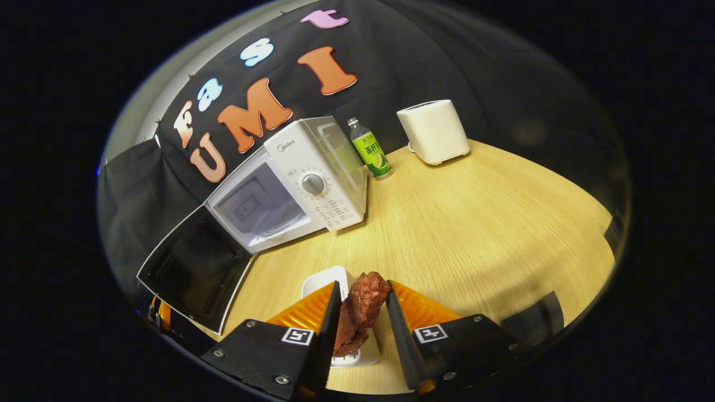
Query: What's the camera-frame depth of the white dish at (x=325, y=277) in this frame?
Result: 20.3cm or so.
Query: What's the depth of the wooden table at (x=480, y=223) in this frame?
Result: 20.0cm or so.
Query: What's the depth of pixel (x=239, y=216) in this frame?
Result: 46.8cm or so.
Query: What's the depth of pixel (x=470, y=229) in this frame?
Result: 20.3cm or so.
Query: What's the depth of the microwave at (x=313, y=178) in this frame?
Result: 29.0cm or so.
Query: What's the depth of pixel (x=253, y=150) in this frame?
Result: 70.4cm or so.
